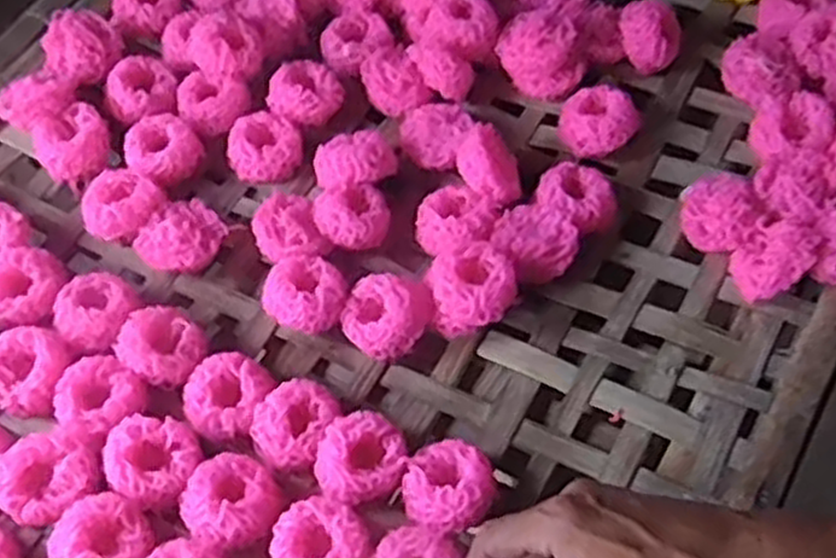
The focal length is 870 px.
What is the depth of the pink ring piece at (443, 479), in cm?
49.4
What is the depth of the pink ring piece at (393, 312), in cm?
54.9
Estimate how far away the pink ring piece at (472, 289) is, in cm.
54.7
